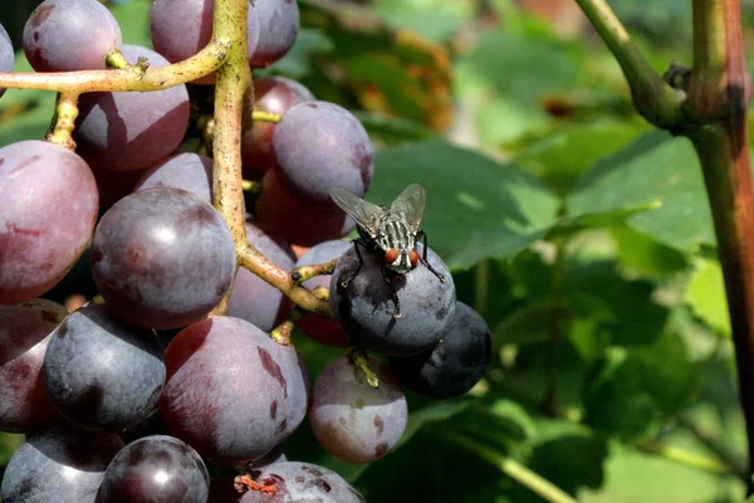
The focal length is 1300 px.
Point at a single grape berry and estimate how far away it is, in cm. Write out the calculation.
Position in the image: (449, 359)
Edge pixels: (411, 390), (489, 327)
Apparent size = sqrt((489 - 411)**2 + (390 - 327)**2) = 100 px
Real size ~ 1.3 cm
Distance from the camera = focal length * real size / apparent size = 1300 * 1.3 / 100 = 16.9 cm
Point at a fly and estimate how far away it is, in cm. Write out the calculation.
Position in the image: (388, 232)
Edge pixels: (341, 189), (400, 316)
Apparent size = sqrt((400 - 341)**2 + (316 - 189)**2) = 140 px
Real size ~ 1.7 cm
Distance from the camera = focal length * real size / apparent size = 1300 * 1.7 / 140 = 15.8 cm
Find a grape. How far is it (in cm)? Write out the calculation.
Position in the image: (225, 390)
Edge pixels: (206, 320), (244, 462)
Apparent size = sqrt((244 - 206)**2 + (462 - 320)**2) = 147 px
Real size ~ 1.7 cm
Distance from the camera = focal length * real size / apparent size = 1300 * 1.7 / 147 = 15.0 cm
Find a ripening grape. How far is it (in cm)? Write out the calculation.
Position in the image: (162, 258)
Edge pixels: (92, 258), (234, 257)
Apparent size = sqrt((234 - 92)**2 + (258 - 257)**2) = 142 px
Real size ~ 1.6 cm
Distance from the camera = focal length * real size / apparent size = 1300 * 1.6 / 142 = 14.6 cm
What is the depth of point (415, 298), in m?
0.149
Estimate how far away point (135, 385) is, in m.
0.147
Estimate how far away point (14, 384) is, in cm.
15.8
